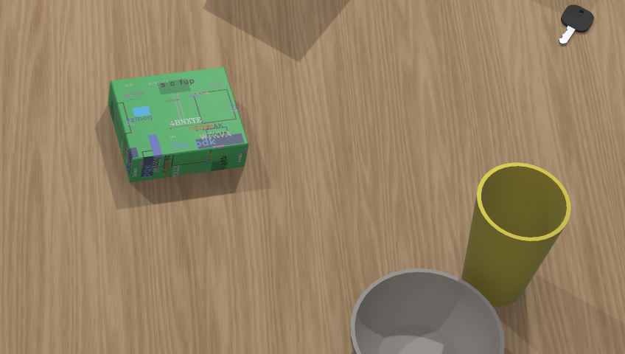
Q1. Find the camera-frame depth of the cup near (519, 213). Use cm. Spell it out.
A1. One hundred fifty centimetres.

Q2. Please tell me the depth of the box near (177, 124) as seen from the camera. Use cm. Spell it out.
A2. One hundred fifty-three centimetres.

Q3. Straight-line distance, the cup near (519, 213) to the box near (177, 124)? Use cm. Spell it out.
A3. Twenty-six centimetres.

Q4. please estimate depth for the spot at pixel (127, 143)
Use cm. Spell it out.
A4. One hundred fifty-two centimetres.

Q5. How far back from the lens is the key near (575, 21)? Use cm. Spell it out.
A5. One hundred sixty-nine centimetres.

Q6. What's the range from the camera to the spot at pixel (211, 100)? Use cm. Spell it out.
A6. One hundred fifty-five centimetres.

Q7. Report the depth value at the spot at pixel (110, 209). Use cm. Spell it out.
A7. One hundred fifty-two centimetres.

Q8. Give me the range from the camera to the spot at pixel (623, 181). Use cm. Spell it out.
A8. One hundred sixty centimetres.

